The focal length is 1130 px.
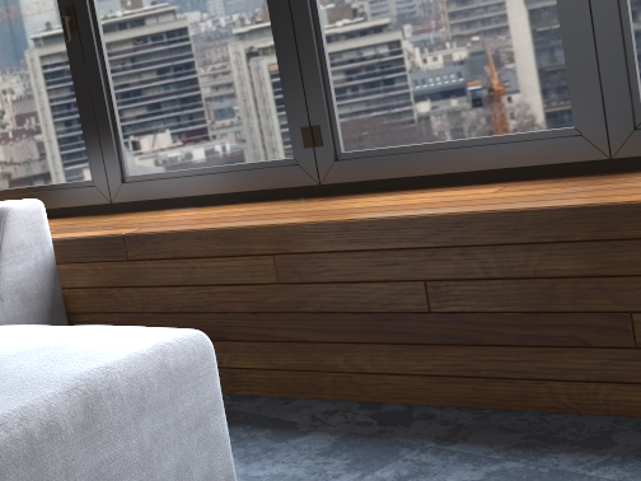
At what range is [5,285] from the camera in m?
3.60

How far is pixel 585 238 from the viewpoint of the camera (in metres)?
2.80

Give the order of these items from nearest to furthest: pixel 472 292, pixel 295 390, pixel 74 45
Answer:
pixel 472 292 → pixel 295 390 → pixel 74 45

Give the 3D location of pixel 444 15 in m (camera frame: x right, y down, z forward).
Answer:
(0.36, -0.66, 3.38)

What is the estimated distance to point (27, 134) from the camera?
176 inches

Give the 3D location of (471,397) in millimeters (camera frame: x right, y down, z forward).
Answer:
(397, 418, 3080)

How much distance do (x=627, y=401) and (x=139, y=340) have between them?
1204 millimetres

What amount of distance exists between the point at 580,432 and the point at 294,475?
2.28ft

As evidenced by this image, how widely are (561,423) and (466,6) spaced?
4.04ft

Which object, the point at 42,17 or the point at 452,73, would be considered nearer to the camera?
the point at 452,73

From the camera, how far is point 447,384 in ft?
10.2

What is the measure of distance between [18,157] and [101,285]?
1043 millimetres

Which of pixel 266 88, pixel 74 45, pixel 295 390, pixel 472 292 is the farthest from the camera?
pixel 74 45

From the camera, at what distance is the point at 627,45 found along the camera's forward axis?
3.11m

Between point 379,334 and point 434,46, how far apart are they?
89 cm

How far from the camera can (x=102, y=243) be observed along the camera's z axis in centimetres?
370

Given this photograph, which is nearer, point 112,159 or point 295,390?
point 295,390

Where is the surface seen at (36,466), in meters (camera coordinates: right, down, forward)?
(-0.54, 0.43, 2.10)

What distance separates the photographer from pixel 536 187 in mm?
3172

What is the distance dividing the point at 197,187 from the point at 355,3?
0.92m

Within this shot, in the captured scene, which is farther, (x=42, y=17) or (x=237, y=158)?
(x=42, y=17)

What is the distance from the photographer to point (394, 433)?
2.98 metres

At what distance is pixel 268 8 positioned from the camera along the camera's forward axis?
3.69 metres
